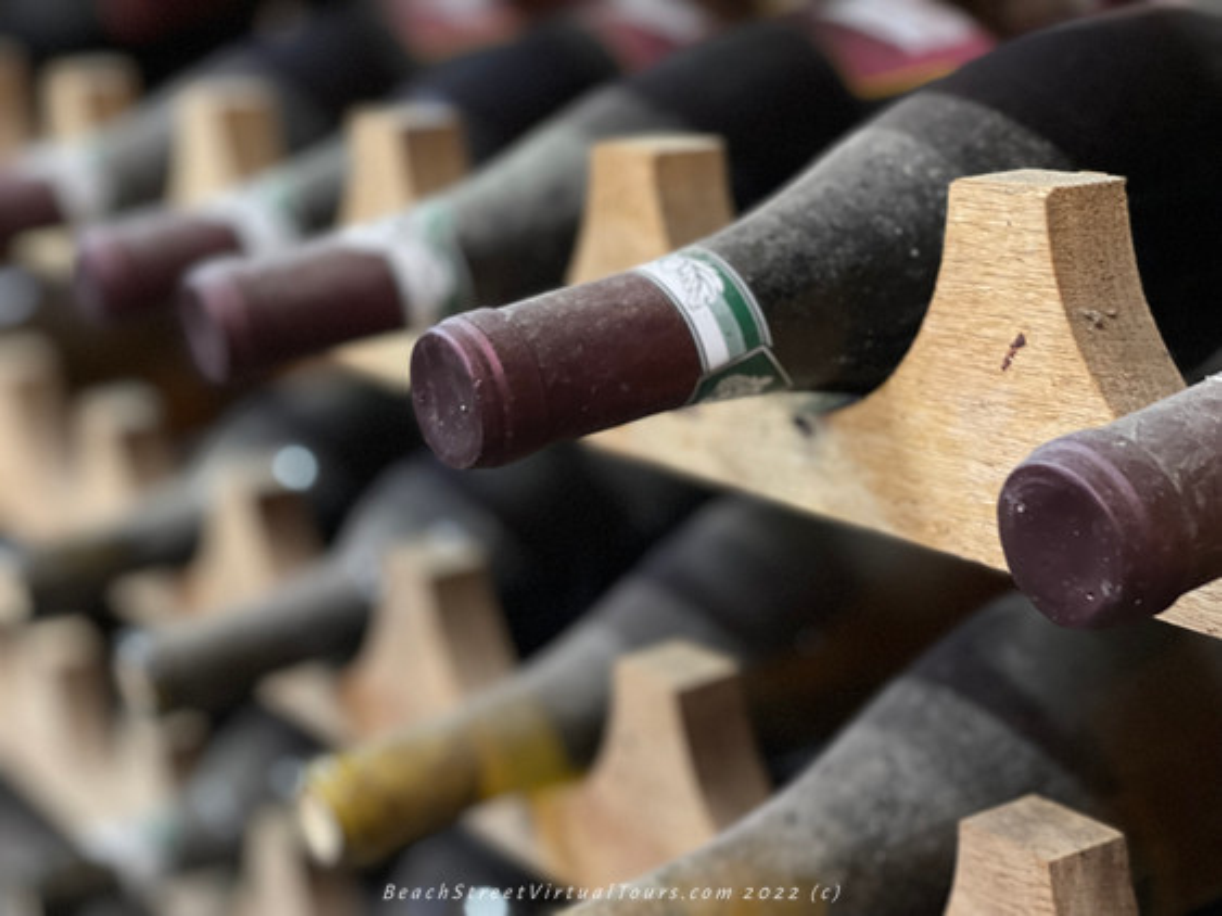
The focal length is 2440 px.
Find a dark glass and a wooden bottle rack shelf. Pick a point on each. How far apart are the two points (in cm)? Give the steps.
Dark glass: at (522, 202), depth: about 54.0 cm
Wooden bottle rack shelf: at (962, 380), depth: about 41.3 cm
Offset across the image: about 9.0 cm
Depth offset = 54.0 - 41.3 = 12.7 cm
Distance = sqrt(offset across the image^2 + depth offset^2) = sqrt(9.0^2 + 12.7^2) = 15.6 cm
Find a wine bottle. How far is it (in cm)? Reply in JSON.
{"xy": [567, 680], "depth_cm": 56.0}
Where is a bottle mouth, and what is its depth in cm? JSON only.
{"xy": [1086, 539], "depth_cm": 35.8}
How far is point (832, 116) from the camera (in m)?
0.56
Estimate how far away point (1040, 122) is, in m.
0.45
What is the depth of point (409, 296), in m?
0.50
